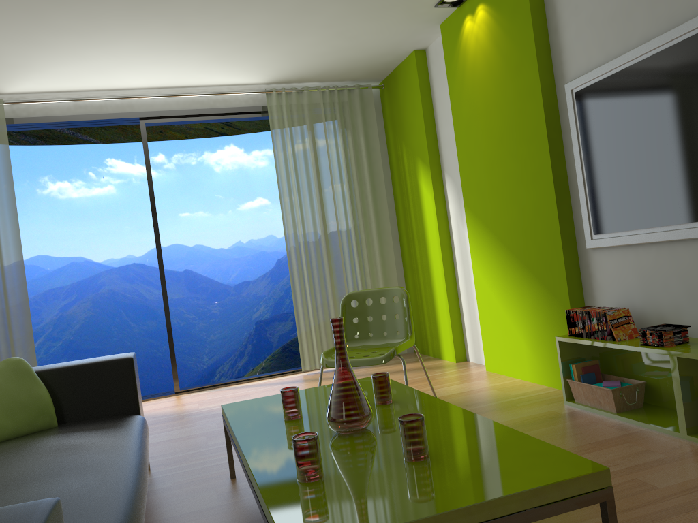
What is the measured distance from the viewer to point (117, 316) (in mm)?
10847

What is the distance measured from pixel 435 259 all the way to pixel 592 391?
2.20 m

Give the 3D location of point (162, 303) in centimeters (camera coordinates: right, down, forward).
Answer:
(-344, 77, 1114)

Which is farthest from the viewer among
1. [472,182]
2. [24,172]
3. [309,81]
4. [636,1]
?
[24,172]

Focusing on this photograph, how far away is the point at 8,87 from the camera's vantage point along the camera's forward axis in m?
4.68

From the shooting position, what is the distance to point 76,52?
165 inches

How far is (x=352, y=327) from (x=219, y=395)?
5.85ft

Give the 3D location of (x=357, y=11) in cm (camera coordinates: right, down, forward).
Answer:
(6, -171, 412)

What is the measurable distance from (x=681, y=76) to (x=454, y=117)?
1.99 m

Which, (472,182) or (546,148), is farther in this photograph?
(472,182)

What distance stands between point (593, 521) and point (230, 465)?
161 centimetres

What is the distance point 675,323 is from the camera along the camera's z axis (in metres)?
2.91

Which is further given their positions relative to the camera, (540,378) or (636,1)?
(540,378)

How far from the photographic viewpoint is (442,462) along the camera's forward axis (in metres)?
1.68

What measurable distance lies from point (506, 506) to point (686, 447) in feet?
4.94

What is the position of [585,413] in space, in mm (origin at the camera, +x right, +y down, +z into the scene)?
(1223, 789, 3131)

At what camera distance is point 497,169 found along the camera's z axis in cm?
406

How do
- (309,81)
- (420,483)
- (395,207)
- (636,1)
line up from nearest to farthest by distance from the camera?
1. (420,483)
2. (636,1)
3. (309,81)
4. (395,207)

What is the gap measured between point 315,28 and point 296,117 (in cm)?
125

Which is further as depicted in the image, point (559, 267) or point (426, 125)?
point (426, 125)

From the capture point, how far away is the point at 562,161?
3.53 meters

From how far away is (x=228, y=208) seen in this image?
1152 centimetres

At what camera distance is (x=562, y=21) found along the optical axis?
3412mm
